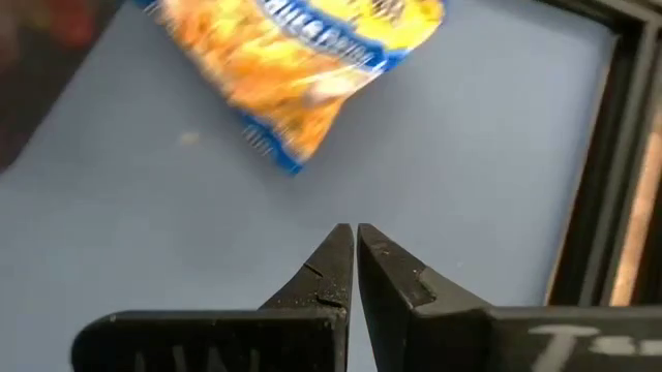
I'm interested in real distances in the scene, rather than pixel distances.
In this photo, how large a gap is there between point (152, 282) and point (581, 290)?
24.3 centimetres

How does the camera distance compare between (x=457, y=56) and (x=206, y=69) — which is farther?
(x=457, y=56)

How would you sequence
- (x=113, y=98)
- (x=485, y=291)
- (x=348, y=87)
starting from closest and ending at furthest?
(x=348, y=87) < (x=113, y=98) < (x=485, y=291)

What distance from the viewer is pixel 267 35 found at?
6.17 inches

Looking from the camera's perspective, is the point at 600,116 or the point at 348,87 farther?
the point at 600,116

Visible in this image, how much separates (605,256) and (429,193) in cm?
11.1

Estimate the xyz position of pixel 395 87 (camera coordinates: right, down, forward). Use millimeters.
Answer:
(38, -57, 197)

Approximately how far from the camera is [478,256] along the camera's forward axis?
0.200m

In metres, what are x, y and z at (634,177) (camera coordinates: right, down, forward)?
(0.182, -0.004, 0.200)

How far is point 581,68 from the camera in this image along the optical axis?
0.212 meters

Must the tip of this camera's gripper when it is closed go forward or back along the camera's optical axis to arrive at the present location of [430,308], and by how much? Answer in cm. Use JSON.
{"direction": "back", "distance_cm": 5.1}

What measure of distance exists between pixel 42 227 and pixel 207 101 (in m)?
0.106

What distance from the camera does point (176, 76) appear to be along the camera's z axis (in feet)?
0.600

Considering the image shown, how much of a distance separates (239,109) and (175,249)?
8.2cm

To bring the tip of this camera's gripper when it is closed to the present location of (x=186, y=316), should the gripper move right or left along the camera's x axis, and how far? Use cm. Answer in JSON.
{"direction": "left", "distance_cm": 2.6}

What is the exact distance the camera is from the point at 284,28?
156 mm

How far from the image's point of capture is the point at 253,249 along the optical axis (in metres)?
0.184

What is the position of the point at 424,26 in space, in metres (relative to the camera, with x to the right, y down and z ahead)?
(0.045, -0.076, 0.161)

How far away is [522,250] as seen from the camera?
203mm

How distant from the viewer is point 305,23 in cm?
15.6

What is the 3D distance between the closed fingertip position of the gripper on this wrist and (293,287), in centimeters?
4.7

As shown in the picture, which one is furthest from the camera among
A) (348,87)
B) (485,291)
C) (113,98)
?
(485,291)

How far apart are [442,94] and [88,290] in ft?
0.730

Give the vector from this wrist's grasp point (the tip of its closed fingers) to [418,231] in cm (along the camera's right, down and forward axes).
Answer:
(4.1, 0.9, 8.7)

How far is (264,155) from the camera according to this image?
187 millimetres

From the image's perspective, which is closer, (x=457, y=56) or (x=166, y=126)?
(x=166, y=126)

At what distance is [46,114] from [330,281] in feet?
0.619
